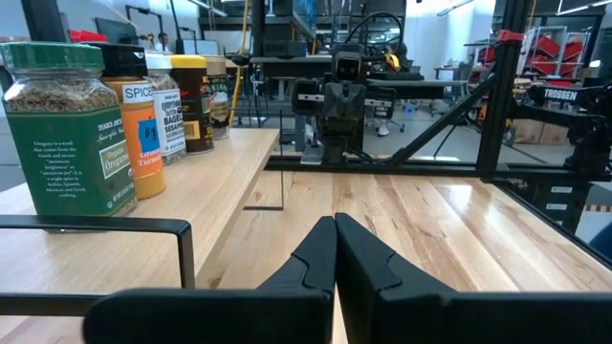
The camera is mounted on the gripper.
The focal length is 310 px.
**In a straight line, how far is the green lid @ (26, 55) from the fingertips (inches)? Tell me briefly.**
The gap between the jaw tips and the green lid @ (26, 55) is about 6.9 inches.

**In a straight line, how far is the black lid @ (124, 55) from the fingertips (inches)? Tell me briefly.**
The gap between the jaw tips and the black lid @ (124, 55) is about 7.5 inches.

